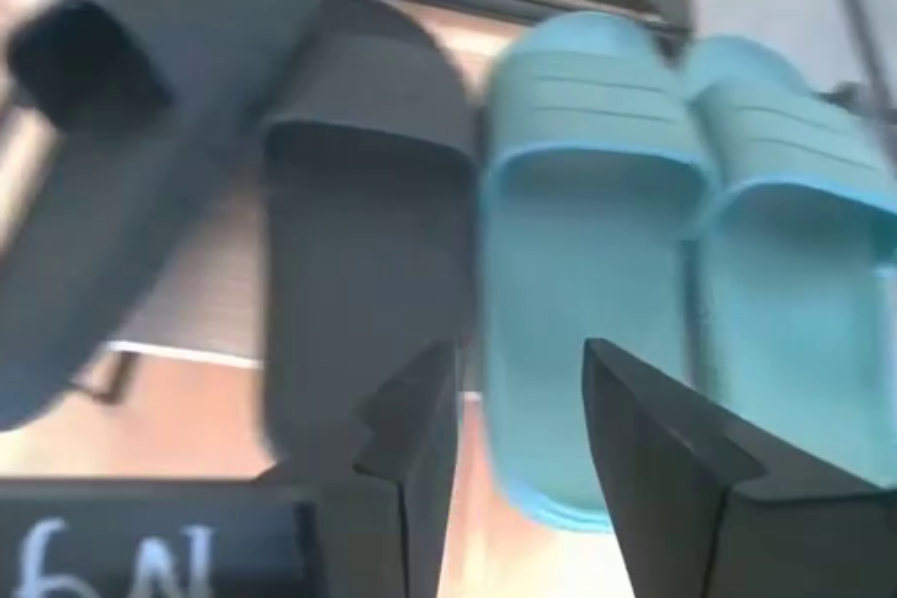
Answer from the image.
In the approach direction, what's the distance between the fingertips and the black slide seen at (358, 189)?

15.5 centimeters

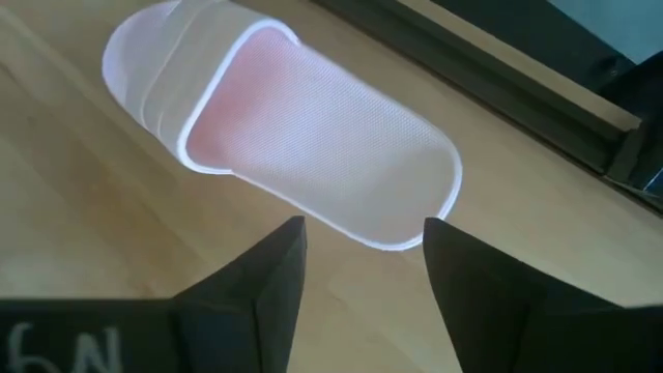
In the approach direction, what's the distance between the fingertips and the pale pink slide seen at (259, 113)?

11.1 centimeters

